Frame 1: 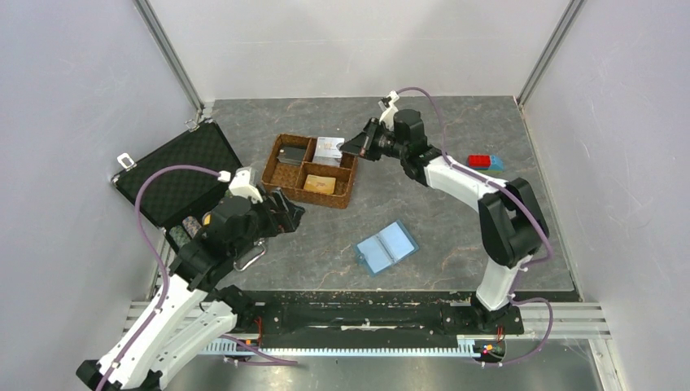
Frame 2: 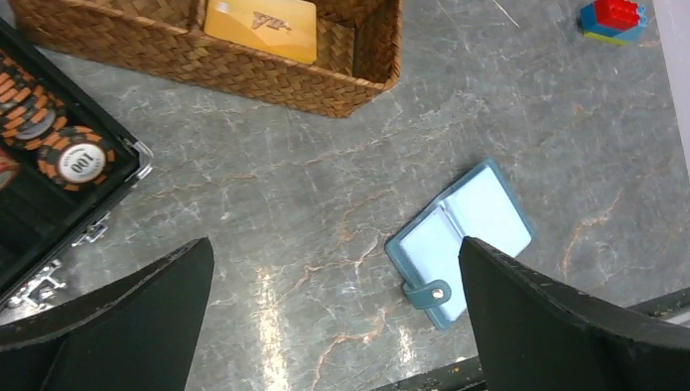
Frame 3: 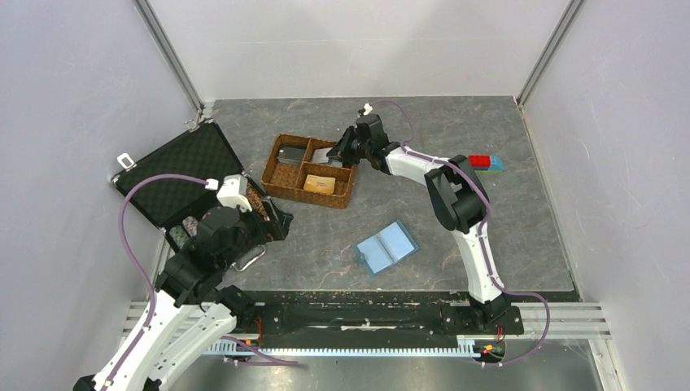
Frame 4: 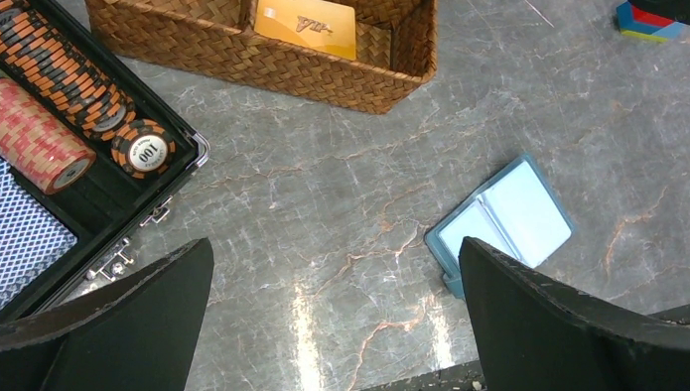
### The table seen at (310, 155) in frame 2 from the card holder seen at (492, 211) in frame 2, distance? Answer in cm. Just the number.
19.9

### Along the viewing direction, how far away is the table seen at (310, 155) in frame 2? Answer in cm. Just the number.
37.5

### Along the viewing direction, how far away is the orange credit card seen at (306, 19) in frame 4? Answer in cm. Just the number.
37.3

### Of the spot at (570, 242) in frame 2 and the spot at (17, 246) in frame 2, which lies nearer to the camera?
spot at (17, 246) in frame 2

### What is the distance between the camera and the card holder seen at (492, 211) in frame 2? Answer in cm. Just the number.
44.0

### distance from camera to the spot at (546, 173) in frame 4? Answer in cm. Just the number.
48.9

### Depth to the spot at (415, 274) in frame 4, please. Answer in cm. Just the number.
39.8

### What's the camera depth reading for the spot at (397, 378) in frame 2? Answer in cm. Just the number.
38.4

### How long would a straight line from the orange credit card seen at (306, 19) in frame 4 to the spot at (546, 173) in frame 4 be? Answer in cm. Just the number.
31.4

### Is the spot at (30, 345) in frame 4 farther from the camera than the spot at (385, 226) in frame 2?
No

